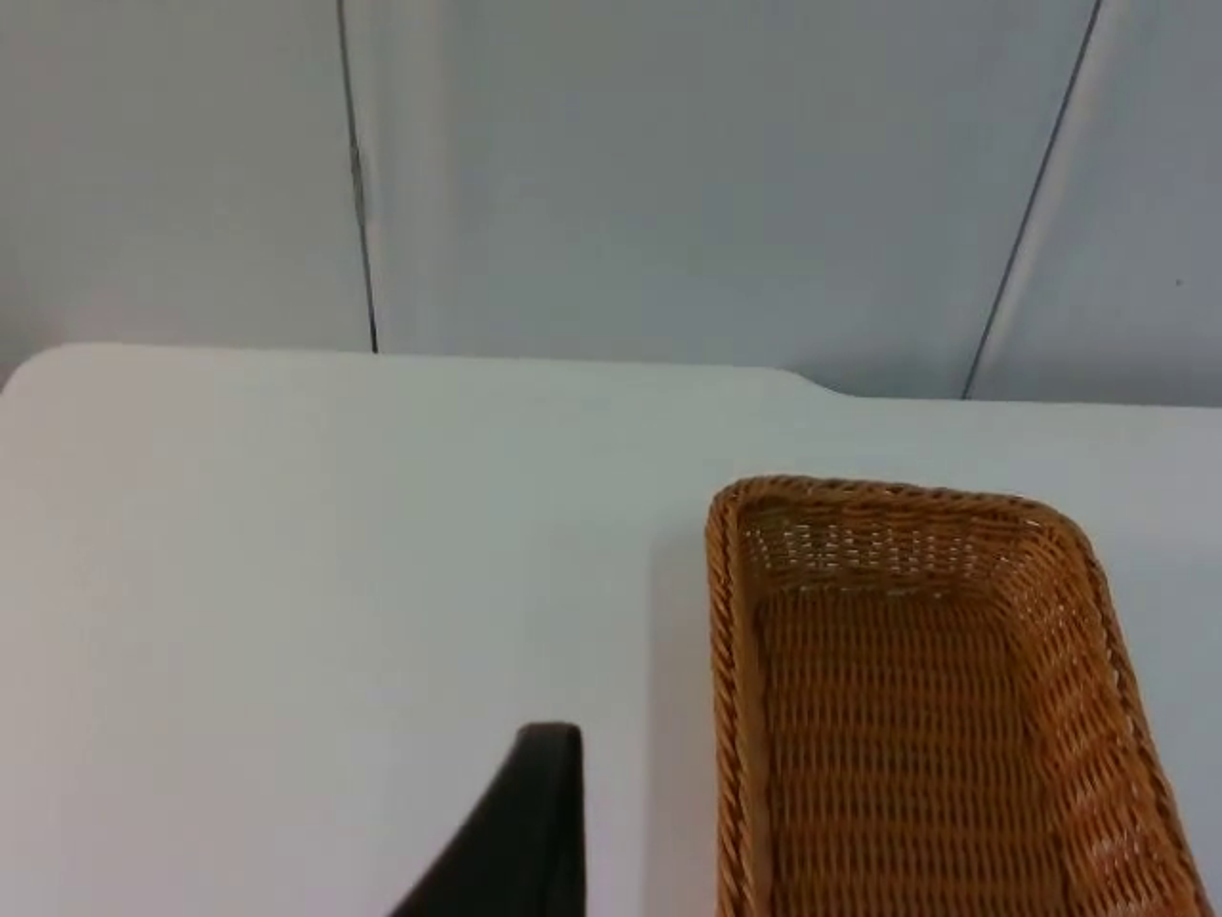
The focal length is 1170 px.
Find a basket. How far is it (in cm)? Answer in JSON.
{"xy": [936, 749], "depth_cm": 55.2}
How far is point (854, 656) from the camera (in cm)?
59.0
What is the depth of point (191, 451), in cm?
68.0
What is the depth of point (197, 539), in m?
0.630
